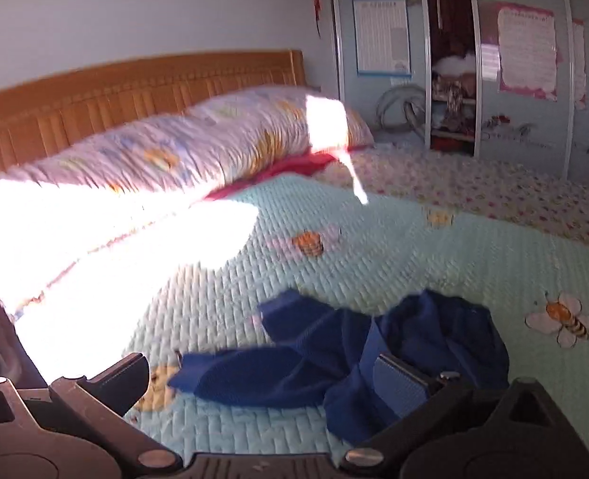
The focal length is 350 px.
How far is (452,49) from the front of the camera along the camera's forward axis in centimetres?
199.1

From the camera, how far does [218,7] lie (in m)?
1.379

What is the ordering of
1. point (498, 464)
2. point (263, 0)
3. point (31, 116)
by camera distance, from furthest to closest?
point (263, 0), point (31, 116), point (498, 464)

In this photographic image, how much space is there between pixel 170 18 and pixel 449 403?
159.6 centimetres

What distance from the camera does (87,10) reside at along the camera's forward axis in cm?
92.9

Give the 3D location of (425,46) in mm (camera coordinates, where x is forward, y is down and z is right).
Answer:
(2051, -1337, 923)

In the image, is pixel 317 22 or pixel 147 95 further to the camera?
pixel 317 22

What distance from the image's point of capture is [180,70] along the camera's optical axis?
1.199 meters

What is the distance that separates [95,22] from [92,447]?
4.699ft

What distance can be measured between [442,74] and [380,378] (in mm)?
2521

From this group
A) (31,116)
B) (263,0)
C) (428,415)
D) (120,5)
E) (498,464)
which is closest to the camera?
(498,464)

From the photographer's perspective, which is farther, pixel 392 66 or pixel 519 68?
pixel 392 66

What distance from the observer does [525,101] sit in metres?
1.807

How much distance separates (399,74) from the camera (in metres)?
2.230

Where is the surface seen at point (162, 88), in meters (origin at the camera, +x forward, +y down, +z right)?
(1.140, -0.559, -0.463)

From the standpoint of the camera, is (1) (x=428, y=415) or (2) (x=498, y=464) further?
(1) (x=428, y=415)

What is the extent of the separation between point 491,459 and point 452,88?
2556mm

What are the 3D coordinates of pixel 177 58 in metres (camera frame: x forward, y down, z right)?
(1.190, -0.714, -0.431)

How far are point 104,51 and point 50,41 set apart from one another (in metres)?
0.223

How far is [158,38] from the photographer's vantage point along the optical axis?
3.926ft

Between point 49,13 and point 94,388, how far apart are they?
136.7cm

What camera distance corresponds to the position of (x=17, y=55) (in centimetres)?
78.3

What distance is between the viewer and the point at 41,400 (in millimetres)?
72
